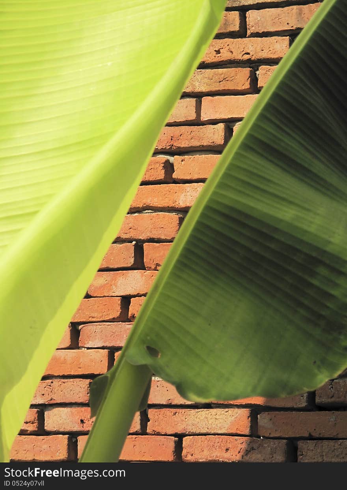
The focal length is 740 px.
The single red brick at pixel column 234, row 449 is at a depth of one hundred forty-three centimetres.
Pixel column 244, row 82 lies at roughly one hundred fifty-two centimetres from the camera.
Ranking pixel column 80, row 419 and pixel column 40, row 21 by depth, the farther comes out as pixel column 80, row 419.
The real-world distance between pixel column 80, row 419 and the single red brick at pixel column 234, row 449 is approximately thirty-one centimetres.
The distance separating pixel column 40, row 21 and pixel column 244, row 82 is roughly sixty centimetres.
